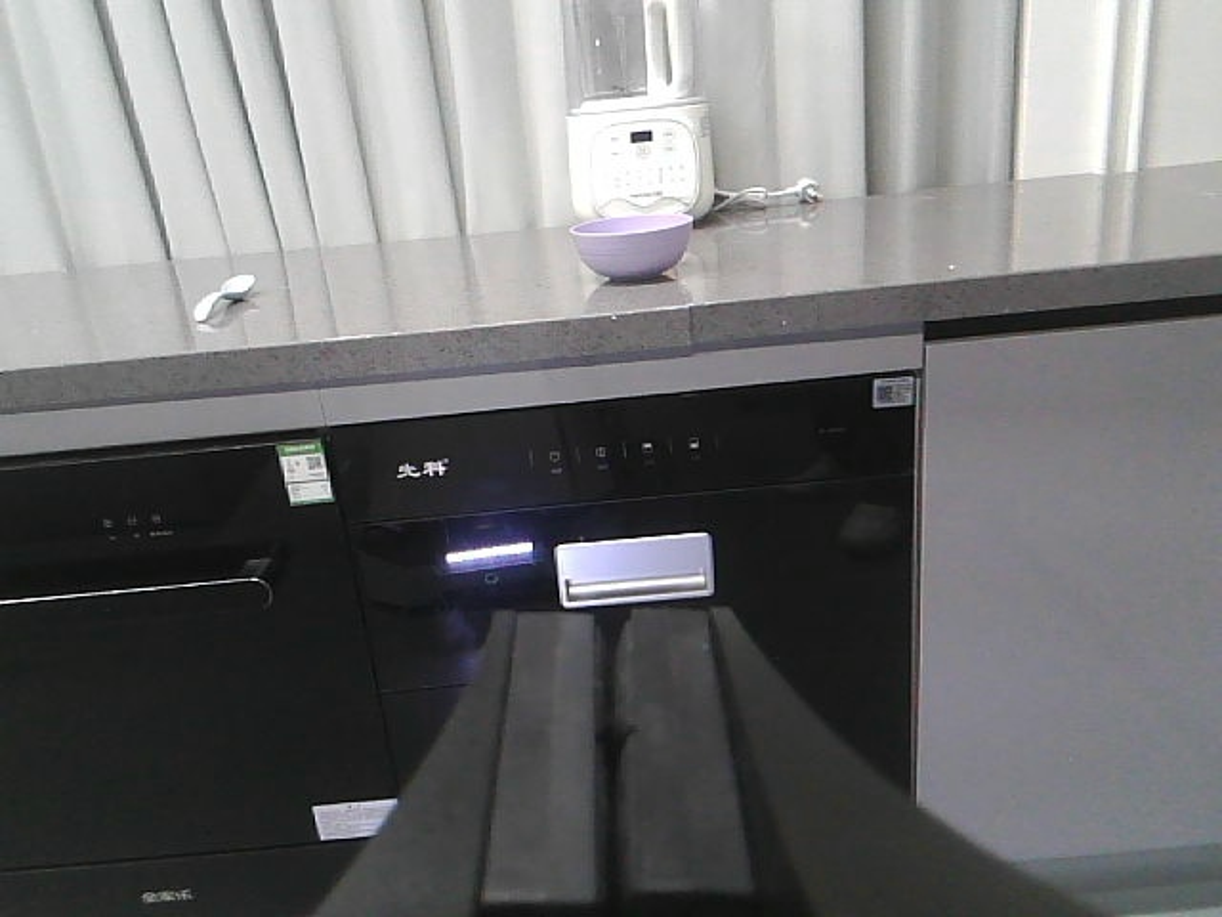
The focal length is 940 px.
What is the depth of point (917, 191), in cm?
147.0
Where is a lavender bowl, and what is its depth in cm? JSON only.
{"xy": [632, 245], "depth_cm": 98.5}
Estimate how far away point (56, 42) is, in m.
1.42
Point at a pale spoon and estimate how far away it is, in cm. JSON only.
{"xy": [220, 295], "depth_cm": 108.9}
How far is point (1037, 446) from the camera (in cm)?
96.6
